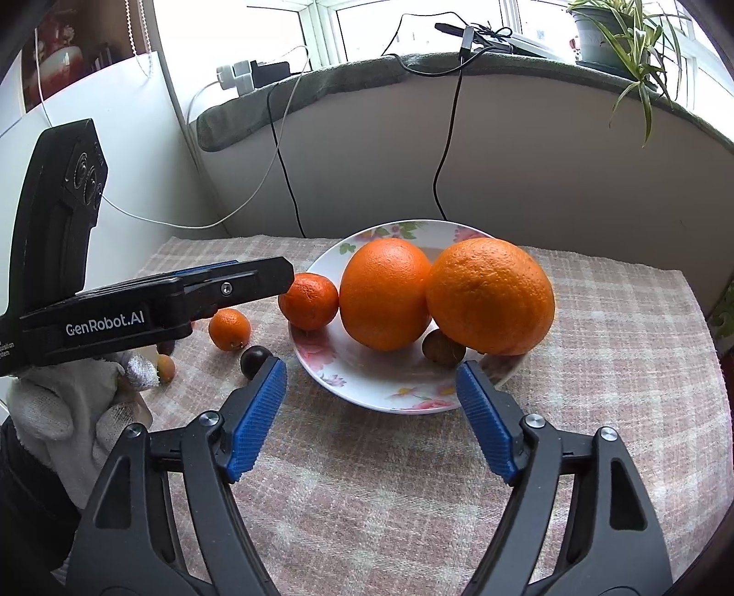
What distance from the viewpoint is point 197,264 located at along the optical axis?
0.35 meters

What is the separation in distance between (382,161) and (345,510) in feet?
1.28

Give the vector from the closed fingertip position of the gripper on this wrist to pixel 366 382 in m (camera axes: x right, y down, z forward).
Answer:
(-0.003, 0.018, 0.031)

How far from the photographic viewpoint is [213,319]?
0.690ft

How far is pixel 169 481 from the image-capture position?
13.6cm

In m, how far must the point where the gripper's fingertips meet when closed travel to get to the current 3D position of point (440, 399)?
0.04

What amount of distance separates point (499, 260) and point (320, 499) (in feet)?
0.53

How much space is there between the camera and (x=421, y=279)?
162 mm

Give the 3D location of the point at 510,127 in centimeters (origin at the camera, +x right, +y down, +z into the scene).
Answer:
(17.6, -20.2, 27.6)

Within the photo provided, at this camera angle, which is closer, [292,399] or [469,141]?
[292,399]

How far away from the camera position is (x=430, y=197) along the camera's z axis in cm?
38.2

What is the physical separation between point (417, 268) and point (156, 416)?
0.25 metres

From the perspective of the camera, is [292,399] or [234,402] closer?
[234,402]

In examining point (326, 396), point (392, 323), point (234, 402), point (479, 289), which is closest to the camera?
point (234, 402)

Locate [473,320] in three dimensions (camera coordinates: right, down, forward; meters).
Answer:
(0.047, 0.014, 0.121)

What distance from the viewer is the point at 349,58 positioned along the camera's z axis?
2.857ft

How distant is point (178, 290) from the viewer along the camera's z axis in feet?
0.26

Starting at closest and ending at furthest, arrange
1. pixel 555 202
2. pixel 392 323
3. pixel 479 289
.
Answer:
pixel 479 289, pixel 392 323, pixel 555 202

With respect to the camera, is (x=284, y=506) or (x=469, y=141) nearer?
(x=284, y=506)

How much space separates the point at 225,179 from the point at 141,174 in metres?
0.18

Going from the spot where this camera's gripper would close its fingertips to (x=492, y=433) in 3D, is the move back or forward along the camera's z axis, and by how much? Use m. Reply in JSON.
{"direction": "back", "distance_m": 0.057}

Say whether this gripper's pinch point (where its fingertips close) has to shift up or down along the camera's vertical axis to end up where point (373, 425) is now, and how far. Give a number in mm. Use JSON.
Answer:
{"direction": "down", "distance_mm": 49}

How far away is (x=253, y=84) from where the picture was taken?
353 mm

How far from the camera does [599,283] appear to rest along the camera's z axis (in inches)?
7.91

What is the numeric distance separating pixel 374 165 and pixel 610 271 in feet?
1.08

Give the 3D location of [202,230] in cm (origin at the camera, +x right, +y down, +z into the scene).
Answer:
(-36.5, -13.1, 53.6)

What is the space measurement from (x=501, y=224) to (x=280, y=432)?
0.38m
